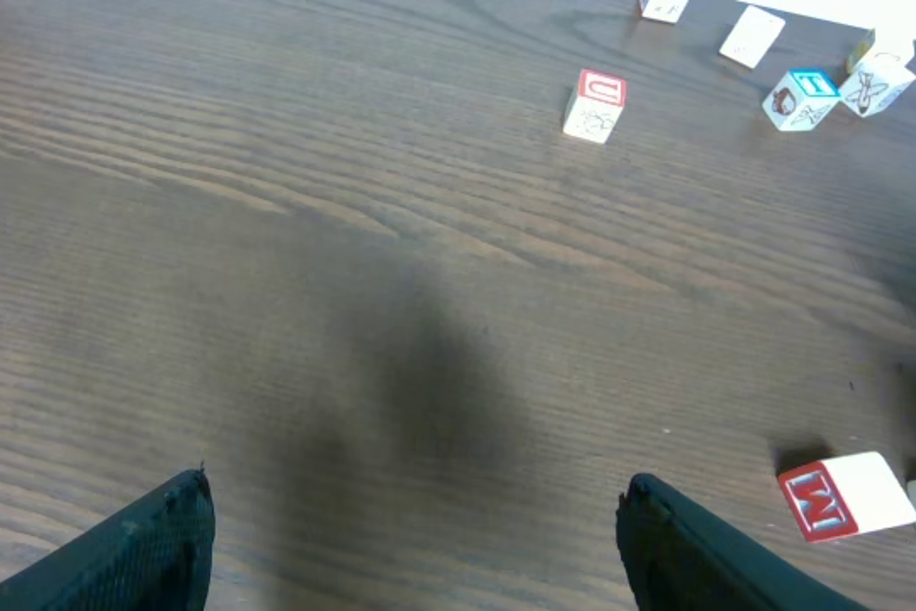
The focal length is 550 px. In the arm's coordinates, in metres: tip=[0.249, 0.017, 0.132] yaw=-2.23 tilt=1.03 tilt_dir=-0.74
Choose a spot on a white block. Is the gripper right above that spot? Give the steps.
White block: pixel (804, 95)
Going straight down, the gripper lands at: (364, 585)
Offset right in the image ≈ 0.285 m
Offset up in the image ≈ 0.305 m
Image right, in the arm's axes = (cos(yaw), sin(yaw)) = (cos(-2.23), sin(-2.23)) = (-0.612, -0.790)
Image up, in the arm's axes = (-sin(yaw), cos(yaw)) = (0.790, -0.612)
Move = offset right × image right + offset up × image up = 0.285 × (-0.612, -0.790) + 0.305 × (0.790, -0.612) = (0.067, -0.412) m
New position = tip + move = (0.249, 0.017) + (0.067, -0.412) = (0.316, -0.395) m
Distance to move = √(0.067² + (-0.412)²) = 0.417 m
Lined up (within 0.02 m)? 0.417 ≥ 0.02, so no
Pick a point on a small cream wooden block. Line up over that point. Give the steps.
Small cream wooden block: pixel (596, 104)
Going straight down, the gripper lands at: (364, 585)
Offset right in the image ≈ 0.128 m
Offset up in the image ≈ 0.270 m
Image right, in the arm's axes = (cos(yaw), sin(yaw)) = (cos(-2.23), sin(-2.23)) = (-0.612, -0.790)
Image up, in the arm's axes = (-sin(yaw), cos(yaw)) = (0.790, -0.612)
Move = offset right × image right + offset up × image up = 0.128 × (-0.612, -0.790) + 0.270 × (0.790, -0.612) = (0.135, -0.266) m
New position = tip + move = (0.249, 0.017) + (0.135, -0.266) = (0.384, -0.249) m
Distance to move = √(0.135² + (-0.266)²) = 0.298 m
Lined up before the move (within 0.02 m)? 0.298 ≥ 0.02, so no
